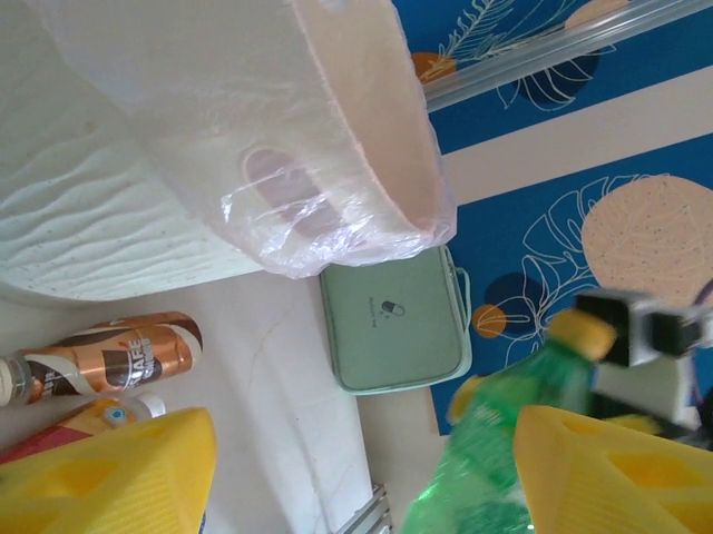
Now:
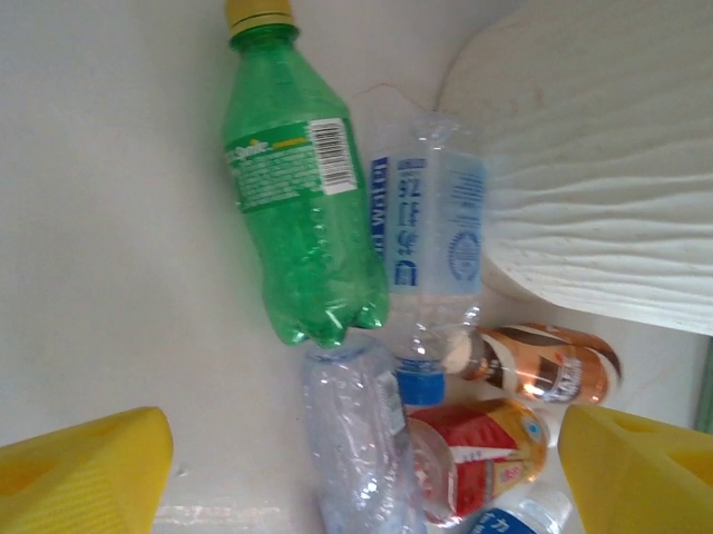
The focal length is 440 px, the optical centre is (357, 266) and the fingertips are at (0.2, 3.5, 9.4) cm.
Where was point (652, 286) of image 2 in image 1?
[124, 261]
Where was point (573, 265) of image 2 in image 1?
[63, 265]
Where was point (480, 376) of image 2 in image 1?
[41, 394]
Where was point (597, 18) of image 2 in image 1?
out of view
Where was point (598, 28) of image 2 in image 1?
out of view
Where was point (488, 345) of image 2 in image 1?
[34, 363]
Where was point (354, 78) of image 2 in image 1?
out of view
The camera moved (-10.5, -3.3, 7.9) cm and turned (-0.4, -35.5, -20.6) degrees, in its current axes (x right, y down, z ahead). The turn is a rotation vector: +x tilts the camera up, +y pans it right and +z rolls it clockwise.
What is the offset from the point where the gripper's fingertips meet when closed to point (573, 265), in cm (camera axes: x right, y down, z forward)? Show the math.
Same point in image 1: (63, 265)
Lens distortion: small
With the camera's turn undone = (63, 265) rotated by (0.4, 35.5, 20.6) degrees = (381, 221)
Shift in x = 381 - 573 = -192 px
Pixels from centre = 381 - 357 = 24 px
Depth = (focal length * move right - pixels from centre * move ahead) / shift = (440 * (-10.5) - 24 * 7.9) / (-192) = (-4620 - 189.6) / (-192) = -4809.6 / (-192) = 25.1 cm
Right of the camera = (x - centre x) * depth / focal length = (573 - 357) * 25.1 / 440 = 12.3 cm
Down from the camera = (y - centre y) * depth / focal length = (265 - 266) * 25.1 / 440 = -0.1 cm
From the fingertips = (right, down, depth) - fingertips = (12.3, -0.1, 25.1) - (0.2, 3.5, 9.4) = (12.1, -3.6, 15.7) cm
Is that point where the fingertips would close? no
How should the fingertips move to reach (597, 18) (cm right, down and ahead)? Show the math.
Same point in image 1: out of view, so can't triangulate
Estimated depth: about 20.4 cm
Right of the camera: about 11.3 cm
Down from the camera: about -11.7 cm
From the fingertips = (right, down, depth) - fingertips = (11.3, -11.7, 20.4) - (0.2, 3.5, 9.4) = (11.1, -15.2, 11.0) cm
Is that point where the fingertips would close? no
